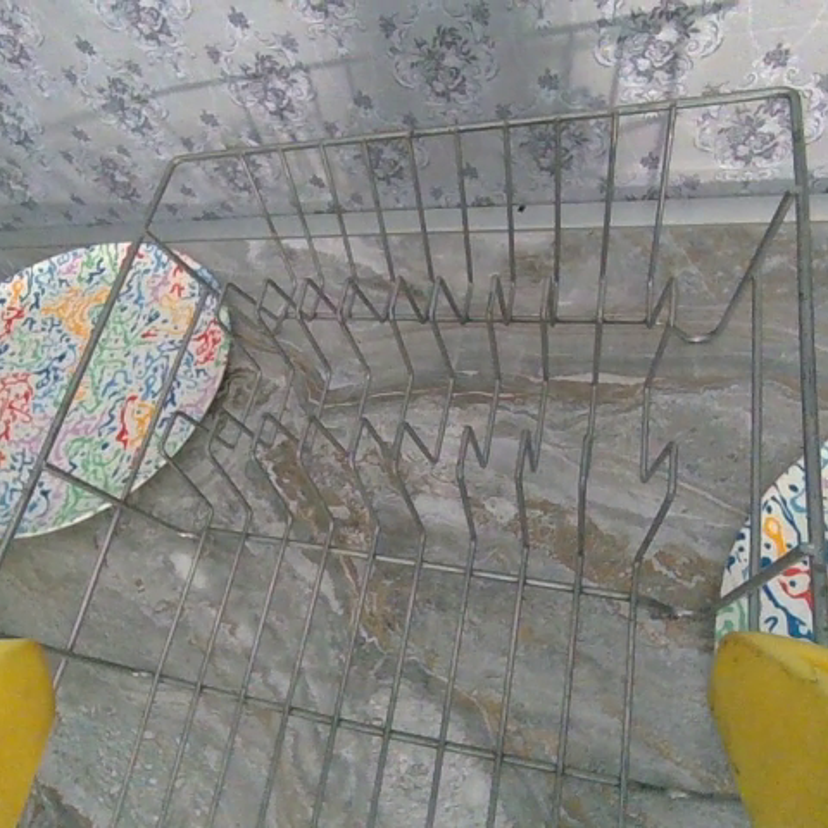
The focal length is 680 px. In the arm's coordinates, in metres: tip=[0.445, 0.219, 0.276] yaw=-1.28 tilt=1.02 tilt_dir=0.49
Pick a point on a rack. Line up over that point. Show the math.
Rack: at (356, 371)
Going straight down, the gripper lands at: (550, 771)
Gap right in the image: about -0.090 m
Gap up in the image: about 0.230 m
Image right, in the arm's axes = (cos(yaw), sin(yaw)) = (cos(-1.28), sin(-1.28)) = (0.287, -0.958)
Image up, in the arm's axes = (-sin(yaw), cos(yaw)) = (0.958, 0.287)
Move = gap right * image right + gap up * image up = -0.090 * (0.287, -0.958) + 0.230 * (0.958, 0.287) = (0.195, 0.152) m
New position = tip + move = (0.445, 0.219) + (0.195, 0.152) = (0.640, 0.371) m
Length of the move = sqrt(0.195^2 + 0.152^2) = 0.247 m
Already lined up (within 0.02 m)? 0.247 >= 0.02, so no
